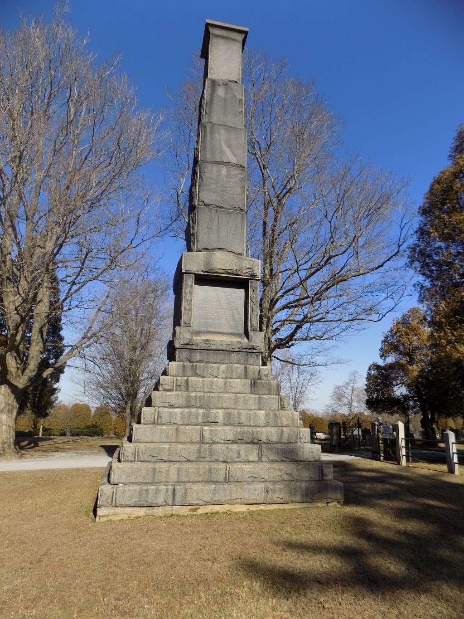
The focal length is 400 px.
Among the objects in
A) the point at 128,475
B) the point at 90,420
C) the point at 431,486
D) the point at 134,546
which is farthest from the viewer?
the point at 90,420

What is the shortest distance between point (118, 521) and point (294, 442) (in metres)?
2.54

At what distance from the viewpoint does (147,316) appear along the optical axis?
20.7 meters

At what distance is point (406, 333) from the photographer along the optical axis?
24281 mm

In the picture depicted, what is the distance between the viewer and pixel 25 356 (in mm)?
17188

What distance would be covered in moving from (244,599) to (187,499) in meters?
2.08

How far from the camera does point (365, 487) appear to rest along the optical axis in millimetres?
6660

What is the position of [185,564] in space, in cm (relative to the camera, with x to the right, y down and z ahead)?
(-41, 223, 347)

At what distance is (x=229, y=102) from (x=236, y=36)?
171cm

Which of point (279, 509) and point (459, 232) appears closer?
point (279, 509)

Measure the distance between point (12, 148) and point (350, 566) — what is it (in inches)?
496

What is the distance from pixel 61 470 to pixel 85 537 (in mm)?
5405

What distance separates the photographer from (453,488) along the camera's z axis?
7238mm

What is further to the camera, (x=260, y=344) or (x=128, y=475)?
(x=260, y=344)

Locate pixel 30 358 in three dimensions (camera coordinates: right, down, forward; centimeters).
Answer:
(-666, 160, 1309)

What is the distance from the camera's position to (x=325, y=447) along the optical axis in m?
19.2

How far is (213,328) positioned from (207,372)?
88 cm

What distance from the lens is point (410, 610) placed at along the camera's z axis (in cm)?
282

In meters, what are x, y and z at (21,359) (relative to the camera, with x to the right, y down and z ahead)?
(-7.84, 1.87, 14.75)

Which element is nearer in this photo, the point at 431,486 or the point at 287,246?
the point at 431,486

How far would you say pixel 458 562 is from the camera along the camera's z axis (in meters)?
3.62

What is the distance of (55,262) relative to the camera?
1202 centimetres

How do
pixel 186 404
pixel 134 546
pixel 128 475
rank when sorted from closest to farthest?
pixel 134 546
pixel 128 475
pixel 186 404
